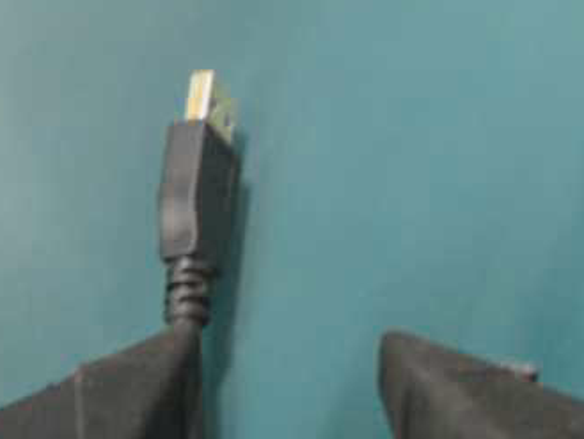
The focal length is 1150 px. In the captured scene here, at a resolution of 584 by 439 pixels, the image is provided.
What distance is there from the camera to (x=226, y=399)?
0.671ft

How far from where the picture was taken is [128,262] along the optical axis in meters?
0.216

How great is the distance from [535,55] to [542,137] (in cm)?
2.2

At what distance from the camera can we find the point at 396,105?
9.68 inches

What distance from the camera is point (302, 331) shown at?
0.214 meters

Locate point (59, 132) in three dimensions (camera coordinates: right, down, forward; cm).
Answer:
(-4.6, -1.7, 22.8)

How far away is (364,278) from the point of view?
22.3 cm

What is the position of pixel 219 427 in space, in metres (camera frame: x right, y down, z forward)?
(-0.013, 0.037, 0.201)

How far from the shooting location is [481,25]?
261 mm

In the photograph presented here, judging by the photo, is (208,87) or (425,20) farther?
(425,20)

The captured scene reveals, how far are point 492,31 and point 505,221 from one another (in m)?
0.049

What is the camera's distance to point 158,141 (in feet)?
0.759

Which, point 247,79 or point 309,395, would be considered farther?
point 247,79

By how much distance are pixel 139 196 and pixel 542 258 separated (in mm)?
81

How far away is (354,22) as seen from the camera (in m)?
0.255

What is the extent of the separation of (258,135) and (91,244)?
0.042m

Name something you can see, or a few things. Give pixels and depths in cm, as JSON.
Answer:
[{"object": "plug", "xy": [201, 111], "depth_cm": 21.5}]
